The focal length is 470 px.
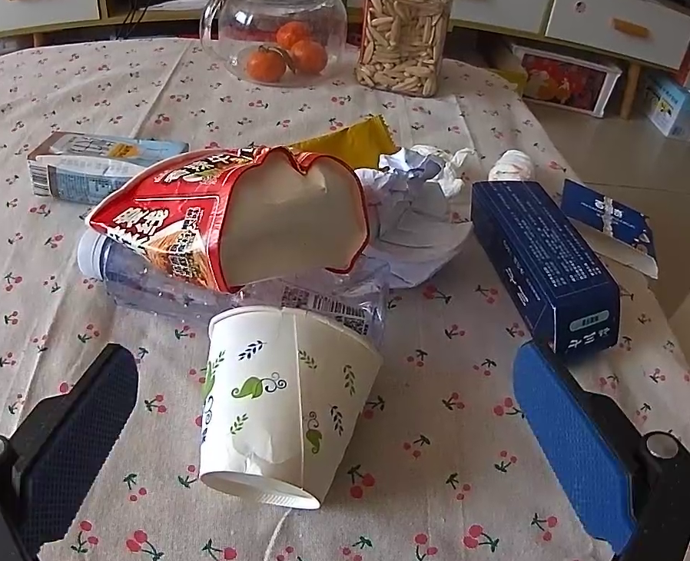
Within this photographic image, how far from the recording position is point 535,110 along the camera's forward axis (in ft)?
3.64

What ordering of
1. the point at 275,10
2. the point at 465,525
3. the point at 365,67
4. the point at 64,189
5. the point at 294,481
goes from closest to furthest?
the point at 294,481
the point at 465,525
the point at 64,189
the point at 275,10
the point at 365,67

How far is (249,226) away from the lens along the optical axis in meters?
0.19

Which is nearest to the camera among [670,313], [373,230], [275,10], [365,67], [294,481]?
[294,481]

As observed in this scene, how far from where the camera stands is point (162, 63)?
1.482 ft

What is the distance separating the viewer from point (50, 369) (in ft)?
0.75

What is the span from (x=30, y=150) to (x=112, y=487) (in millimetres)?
312

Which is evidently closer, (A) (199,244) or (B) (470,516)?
(A) (199,244)

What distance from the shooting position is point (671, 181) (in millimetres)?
991

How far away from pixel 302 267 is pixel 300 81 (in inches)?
11.96

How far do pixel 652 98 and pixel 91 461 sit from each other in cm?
159.7

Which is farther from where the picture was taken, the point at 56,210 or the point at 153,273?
the point at 56,210

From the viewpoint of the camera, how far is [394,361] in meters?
0.26

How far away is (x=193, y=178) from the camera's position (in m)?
0.20

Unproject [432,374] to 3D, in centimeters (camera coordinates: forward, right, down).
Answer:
(26.0, 4.9, 5.3)

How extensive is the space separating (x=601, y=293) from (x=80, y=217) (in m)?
0.35

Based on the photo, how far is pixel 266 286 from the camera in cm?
22.6

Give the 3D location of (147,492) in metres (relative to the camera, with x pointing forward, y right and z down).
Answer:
(0.199, -0.092, 0.105)

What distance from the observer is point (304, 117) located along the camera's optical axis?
0.41 m

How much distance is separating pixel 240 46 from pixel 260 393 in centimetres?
36.7

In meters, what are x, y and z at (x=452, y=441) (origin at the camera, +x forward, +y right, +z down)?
(0.234, 0.056, 0.085)

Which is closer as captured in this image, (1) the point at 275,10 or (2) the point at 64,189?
(2) the point at 64,189

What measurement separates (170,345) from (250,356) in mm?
78
